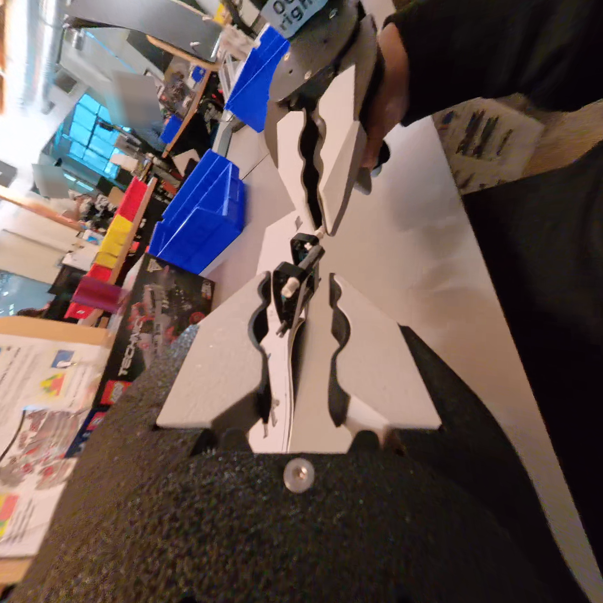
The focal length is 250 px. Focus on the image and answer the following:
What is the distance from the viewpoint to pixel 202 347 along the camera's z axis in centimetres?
8.5

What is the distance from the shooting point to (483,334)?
0.594ft

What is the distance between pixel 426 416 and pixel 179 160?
3.79 metres

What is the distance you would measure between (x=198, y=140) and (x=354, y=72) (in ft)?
12.08

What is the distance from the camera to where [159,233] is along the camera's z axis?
2.324 ft

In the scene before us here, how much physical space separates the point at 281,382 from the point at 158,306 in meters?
0.28

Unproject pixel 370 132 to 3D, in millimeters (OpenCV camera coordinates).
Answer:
(51, -124, 186)

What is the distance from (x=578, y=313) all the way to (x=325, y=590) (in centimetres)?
25.0

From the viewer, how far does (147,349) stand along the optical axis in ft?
1.29

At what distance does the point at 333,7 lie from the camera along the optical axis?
0.17 metres

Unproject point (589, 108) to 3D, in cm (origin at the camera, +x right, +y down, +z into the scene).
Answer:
(92.4, -61.9, 81.1)

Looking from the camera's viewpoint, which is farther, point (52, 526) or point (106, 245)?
point (106, 245)

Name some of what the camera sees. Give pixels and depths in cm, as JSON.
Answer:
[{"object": "lego box", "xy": [163, 319], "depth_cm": 43.0}, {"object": "black lego sub-assembly", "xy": [295, 280], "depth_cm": 12.1}, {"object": "pin", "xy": [319, 233], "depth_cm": 15.1}, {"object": "grey table", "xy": [408, 261], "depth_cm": 24.3}]

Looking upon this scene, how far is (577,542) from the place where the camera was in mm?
125

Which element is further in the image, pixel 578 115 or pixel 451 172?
pixel 578 115

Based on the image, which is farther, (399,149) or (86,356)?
(86,356)

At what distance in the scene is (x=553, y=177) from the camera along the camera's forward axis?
9.69 inches

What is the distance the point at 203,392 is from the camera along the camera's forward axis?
70 millimetres
